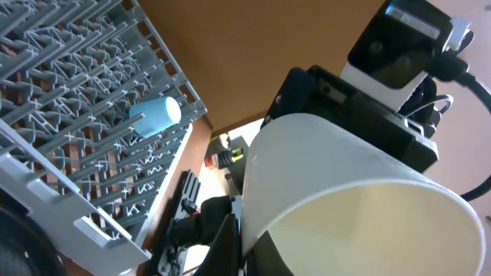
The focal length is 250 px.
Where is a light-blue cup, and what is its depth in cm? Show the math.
Position in the image: (161, 110)
Edges: (149, 100), (161, 130)
Apparent size = sqrt((161 - 149)^2 + (130 - 100)^2) = 32 px
Real size ≈ 6.7 cm
Depth = focal length * real size / apparent size = 250 * 6.7 / 32 = 52.3 cm
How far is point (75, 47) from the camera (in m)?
0.46
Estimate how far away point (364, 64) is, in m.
0.18
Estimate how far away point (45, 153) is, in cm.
35.8
